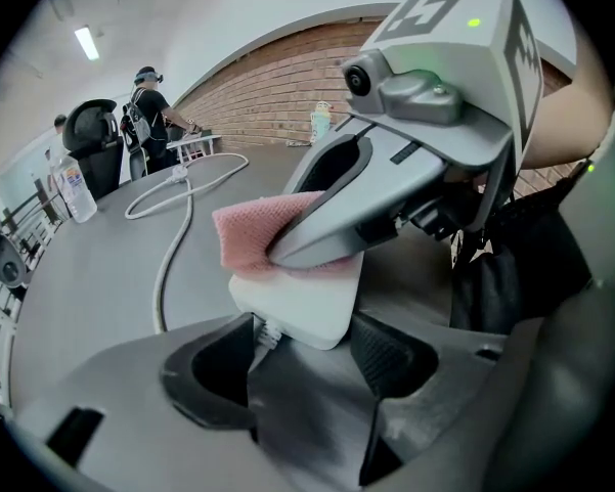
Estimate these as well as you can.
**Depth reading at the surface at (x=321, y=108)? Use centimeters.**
approximately 57.3 cm

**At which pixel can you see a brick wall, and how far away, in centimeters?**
(x=270, y=96), 79.2 cm

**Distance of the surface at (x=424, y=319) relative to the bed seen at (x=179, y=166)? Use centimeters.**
I don't see any bed in this image.

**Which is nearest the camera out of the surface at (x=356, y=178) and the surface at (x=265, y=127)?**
the surface at (x=356, y=178)

